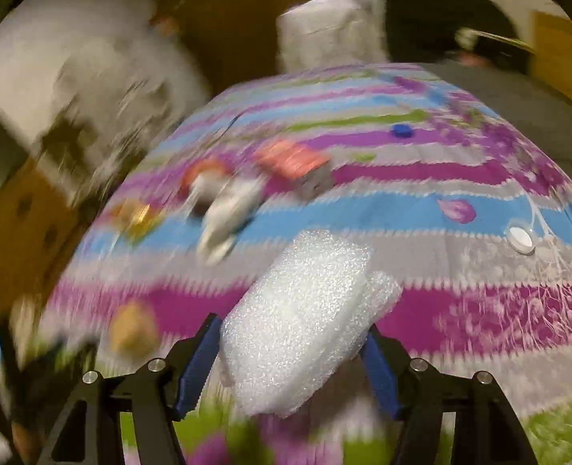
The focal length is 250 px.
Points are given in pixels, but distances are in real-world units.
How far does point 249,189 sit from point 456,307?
0.25 m

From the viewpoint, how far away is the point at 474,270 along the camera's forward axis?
164 millimetres

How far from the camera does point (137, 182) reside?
0.51 metres

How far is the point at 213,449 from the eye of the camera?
0.11 metres

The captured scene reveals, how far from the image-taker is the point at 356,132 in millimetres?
396

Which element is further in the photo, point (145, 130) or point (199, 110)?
point (145, 130)

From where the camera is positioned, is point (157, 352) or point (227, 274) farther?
point (227, 274)

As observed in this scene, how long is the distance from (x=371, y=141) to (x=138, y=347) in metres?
0.41

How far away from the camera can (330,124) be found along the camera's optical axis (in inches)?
17.64

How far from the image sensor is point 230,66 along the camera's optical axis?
82.41 inches

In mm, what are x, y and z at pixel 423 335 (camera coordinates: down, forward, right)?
(70, 141, 96)

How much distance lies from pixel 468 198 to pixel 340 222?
0.16 m

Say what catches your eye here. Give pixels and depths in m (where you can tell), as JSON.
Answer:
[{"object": "small white disc", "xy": [522, 238]}, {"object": "patterned tablecloth", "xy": [468, 312], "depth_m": 0.142}, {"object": "blue bottle cap", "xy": [402, 130], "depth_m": 0.357}]

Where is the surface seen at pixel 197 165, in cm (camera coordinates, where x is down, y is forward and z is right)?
(-9.2, 31.1, -11.9)

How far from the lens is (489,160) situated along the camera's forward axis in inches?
9.99

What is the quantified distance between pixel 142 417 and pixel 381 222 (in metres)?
0.24

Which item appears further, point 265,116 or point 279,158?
point 265,116

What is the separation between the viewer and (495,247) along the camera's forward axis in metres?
0.17
